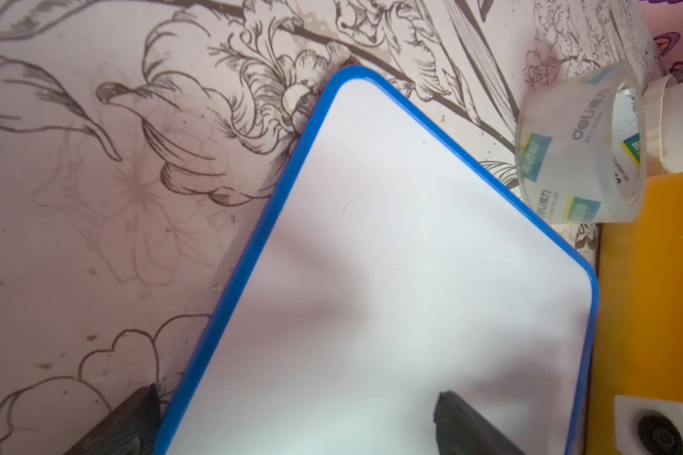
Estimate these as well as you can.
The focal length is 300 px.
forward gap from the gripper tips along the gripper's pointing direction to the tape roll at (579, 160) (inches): 5.1
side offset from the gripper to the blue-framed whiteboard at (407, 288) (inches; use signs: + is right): +2.1
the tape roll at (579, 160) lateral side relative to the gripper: right
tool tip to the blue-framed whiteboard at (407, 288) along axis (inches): 2.3
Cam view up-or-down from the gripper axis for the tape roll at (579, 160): up
